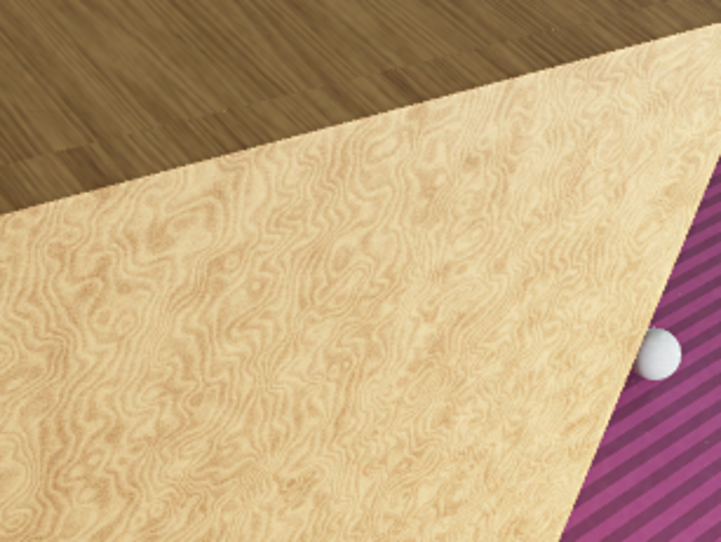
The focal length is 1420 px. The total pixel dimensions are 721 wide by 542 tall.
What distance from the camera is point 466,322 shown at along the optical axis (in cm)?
45.8

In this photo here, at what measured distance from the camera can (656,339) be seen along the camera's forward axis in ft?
3.761

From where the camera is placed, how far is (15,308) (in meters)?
0.328

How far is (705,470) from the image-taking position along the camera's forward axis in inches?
43.34

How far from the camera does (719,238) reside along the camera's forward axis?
1.344 metres

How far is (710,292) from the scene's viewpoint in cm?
127.7

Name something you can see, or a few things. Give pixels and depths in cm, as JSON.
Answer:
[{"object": "ball", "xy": [656, 355], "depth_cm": 114.2}]

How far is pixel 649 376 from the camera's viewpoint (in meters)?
1.153

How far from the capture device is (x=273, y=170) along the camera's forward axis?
0.353 m
